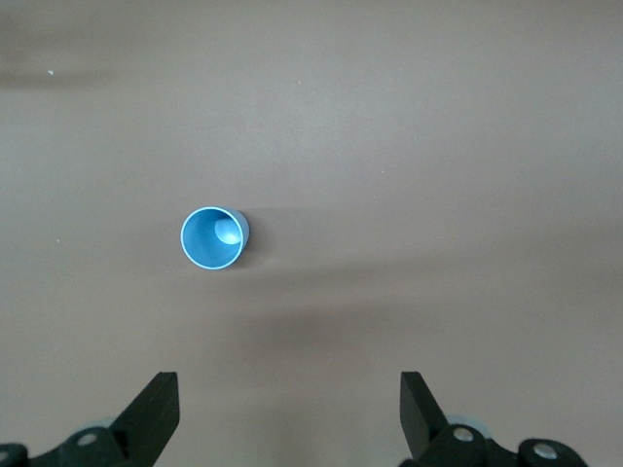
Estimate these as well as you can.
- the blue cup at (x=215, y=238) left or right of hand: Left.
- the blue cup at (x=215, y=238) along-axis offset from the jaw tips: 40.5 centimetres.
